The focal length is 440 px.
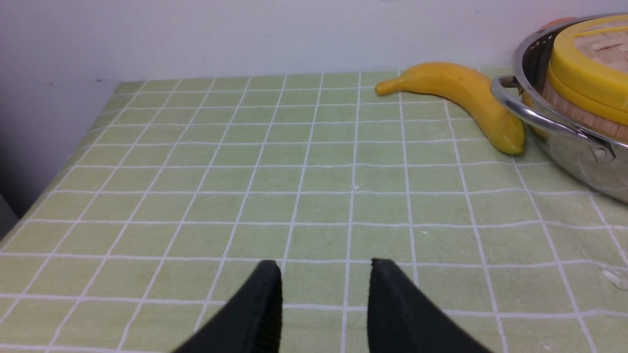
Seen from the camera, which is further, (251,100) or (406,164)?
(251,100)

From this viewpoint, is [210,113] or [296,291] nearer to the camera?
[296,291]

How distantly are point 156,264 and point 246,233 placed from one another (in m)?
0.063

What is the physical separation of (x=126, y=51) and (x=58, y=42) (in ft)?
0.240

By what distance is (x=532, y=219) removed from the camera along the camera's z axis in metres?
0.310

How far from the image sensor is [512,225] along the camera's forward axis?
30.7cm

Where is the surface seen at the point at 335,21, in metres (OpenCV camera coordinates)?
(0.022, -0.175, 0.484)

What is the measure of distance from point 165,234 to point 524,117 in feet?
0.872

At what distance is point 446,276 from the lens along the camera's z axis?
0.906 feet

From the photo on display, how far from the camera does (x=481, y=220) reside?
1.026 feet

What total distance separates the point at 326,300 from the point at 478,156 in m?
0.191

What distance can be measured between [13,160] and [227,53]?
1.125 feet

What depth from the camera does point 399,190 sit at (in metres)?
0.347

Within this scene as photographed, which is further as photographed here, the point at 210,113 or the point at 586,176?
the point at 210,113

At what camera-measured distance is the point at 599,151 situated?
285 mm

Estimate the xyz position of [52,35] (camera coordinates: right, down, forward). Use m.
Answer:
(-0.289, -0.161, 0.488)

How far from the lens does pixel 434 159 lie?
376mm

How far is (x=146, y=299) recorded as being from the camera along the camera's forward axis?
0.912 feet

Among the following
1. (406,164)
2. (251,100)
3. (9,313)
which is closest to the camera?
(9,313)

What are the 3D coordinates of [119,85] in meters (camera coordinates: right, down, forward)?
(-0.226, -0.111, 0.514)

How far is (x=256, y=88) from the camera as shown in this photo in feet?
1.621

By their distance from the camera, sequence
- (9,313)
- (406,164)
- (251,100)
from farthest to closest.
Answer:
1. (251,100)
2. (406,164)
3. (9,313)

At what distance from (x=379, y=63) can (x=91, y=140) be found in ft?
1.046
